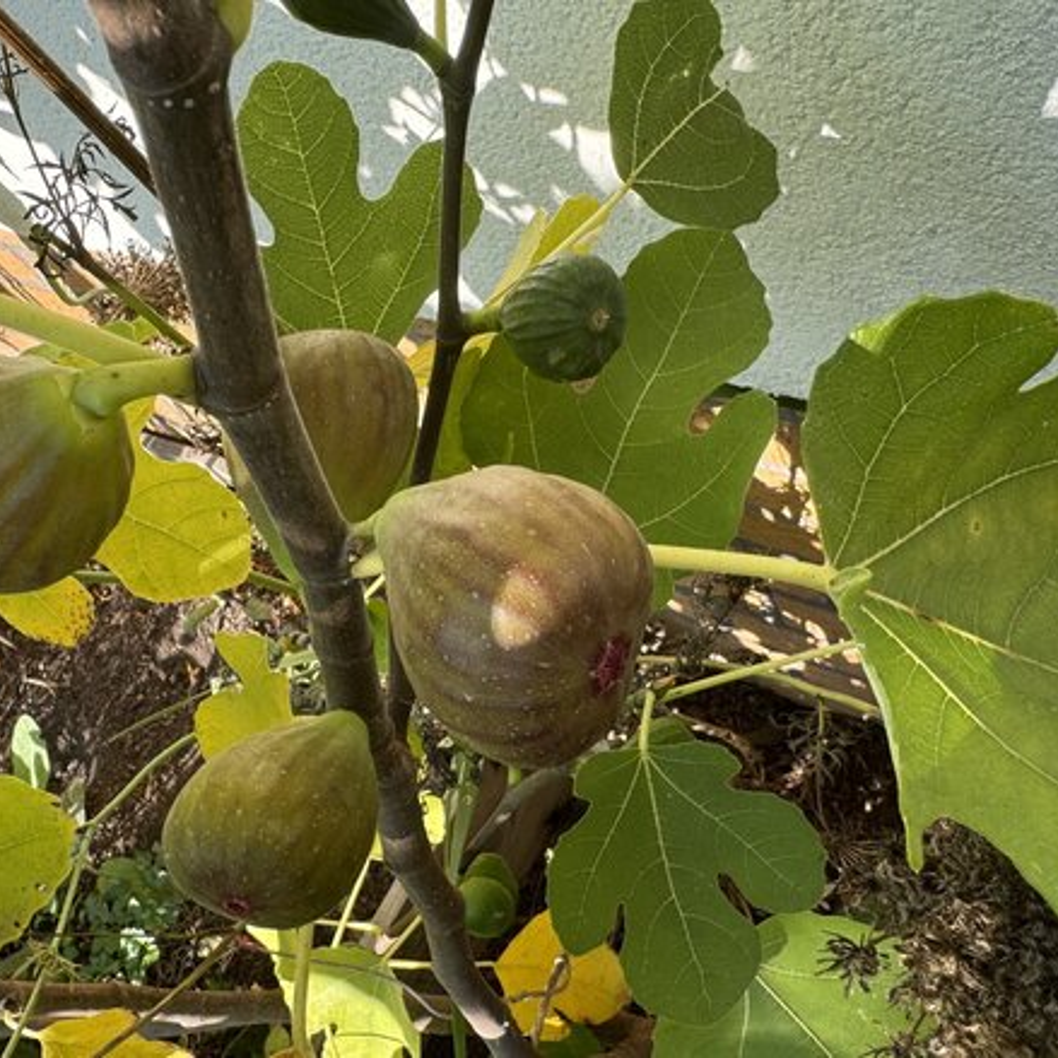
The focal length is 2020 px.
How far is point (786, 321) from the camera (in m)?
0.656
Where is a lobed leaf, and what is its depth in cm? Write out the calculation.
Location: (678, 871)
Endpoints: (659, 726), (712, 1020)
Span in the image = sqrt((712 - 659)^2 + (1020 - 726)^2) = 299 px
Real span: about 8.0 cm
Depth = focal length * real span / span in the image = 2020 * 8.0 / 299 = 54.0 cm
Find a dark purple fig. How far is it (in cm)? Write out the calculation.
Location: (516, 608)
Endpoints: (461, 475), (577, 755)
Span in the image = sqrt((577 - 461)^2 + (755 - 475)^2) = 303 px
Real span: about 5.6 cm
Depth = focal length * real span / span in the image = 2020 * 5.6 / 303 = 37.3 cm
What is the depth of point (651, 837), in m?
0.543
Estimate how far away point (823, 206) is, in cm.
60.2
